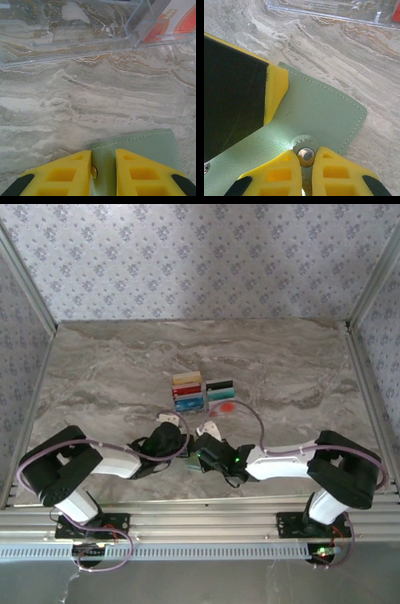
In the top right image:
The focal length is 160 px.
Operator question: how far should I jog the arm left/right and up/down to center on the snap stud at (305, 154)? In centimetres, please. -> That's 0.1 centimeters left and 0.7 centimeters up.
Is the sage-green card holder at (331, 108) on the gripper's right or left side? -> The answer is right.
In the gripper's frame of reference, is the sage-green card holder at (331, 108) up or down from the jaws' axis, and how much? In centimetres, please. -> Target offset 1.4 centimeters up.
How much reach is still needed along the approach axis to get level with the sage-green card holder at (331, 108)? In centimetres, please. -> 3.5 centimeters in the pointing direction.
